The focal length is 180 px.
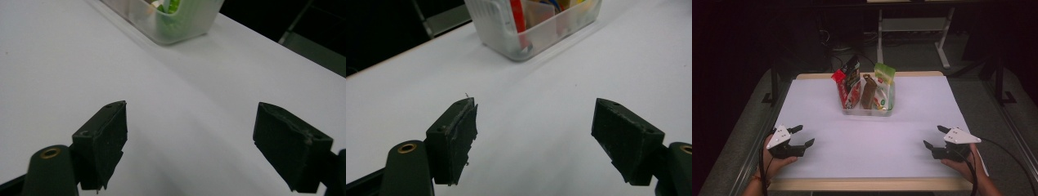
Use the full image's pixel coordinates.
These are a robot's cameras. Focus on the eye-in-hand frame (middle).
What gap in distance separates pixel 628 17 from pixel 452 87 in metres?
0.35

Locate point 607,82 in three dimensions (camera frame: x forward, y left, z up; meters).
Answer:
(0.228, -0.114, 0.021)

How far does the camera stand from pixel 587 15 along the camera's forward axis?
1.053ft

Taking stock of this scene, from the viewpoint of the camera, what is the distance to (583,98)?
0.699 feet

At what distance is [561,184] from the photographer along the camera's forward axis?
148 millimetres

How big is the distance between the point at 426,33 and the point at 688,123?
5.630ft

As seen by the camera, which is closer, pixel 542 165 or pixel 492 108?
pixel 542 165

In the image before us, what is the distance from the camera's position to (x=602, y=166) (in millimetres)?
154

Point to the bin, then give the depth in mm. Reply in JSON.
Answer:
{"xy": [542, 30], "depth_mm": 259}

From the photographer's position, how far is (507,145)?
0.594ft

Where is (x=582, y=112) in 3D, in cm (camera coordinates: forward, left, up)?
(19.9, -7.1, -1.6)

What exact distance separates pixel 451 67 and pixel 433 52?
8.1cm

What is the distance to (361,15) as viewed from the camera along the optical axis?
113.7cm

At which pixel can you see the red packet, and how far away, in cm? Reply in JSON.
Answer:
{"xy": [517, 18], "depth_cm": 23.9}

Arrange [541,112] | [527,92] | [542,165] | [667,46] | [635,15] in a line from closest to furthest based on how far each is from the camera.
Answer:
[542,165] < [541,112] < [527,92] < [667,46] < [635,15]

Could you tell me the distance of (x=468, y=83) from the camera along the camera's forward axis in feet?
0.86

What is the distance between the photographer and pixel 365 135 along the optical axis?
0.22 metres

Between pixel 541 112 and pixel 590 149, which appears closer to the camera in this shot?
pixel 590 149

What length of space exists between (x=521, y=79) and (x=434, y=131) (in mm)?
193
